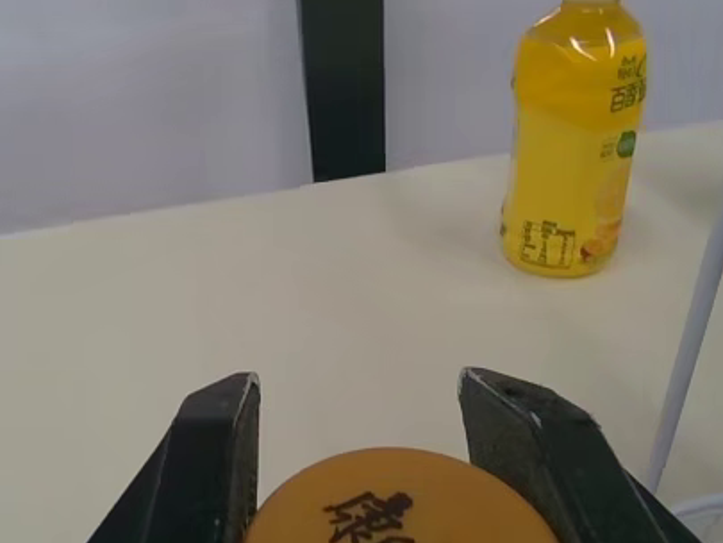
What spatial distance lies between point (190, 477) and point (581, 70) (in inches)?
12.08

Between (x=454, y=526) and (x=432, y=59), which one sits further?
(x=432, y=59)

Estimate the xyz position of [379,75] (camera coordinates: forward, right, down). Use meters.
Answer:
(0.606, 0.014, -0.163)

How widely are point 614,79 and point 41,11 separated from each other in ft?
1.365

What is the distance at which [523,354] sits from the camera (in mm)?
329

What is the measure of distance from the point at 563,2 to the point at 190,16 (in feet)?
1.052

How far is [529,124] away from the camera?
1.167 ft

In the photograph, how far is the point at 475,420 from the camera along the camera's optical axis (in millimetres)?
96

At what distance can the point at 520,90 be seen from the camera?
0.355 metres

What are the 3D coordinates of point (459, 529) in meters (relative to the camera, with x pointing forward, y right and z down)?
(0.067, 0.009, 0.025)

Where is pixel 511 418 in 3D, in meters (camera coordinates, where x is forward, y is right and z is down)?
(0.082, 0.017, 0.017)

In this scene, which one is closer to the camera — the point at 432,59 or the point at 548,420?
the point at 548,420

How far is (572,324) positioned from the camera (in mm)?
348

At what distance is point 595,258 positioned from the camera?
378 millimetres

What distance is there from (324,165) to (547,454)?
0.579 meters

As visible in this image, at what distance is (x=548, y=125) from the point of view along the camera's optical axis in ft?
1.139

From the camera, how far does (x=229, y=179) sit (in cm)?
63.0

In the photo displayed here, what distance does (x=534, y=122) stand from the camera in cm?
35.3

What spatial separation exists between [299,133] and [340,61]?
72mm
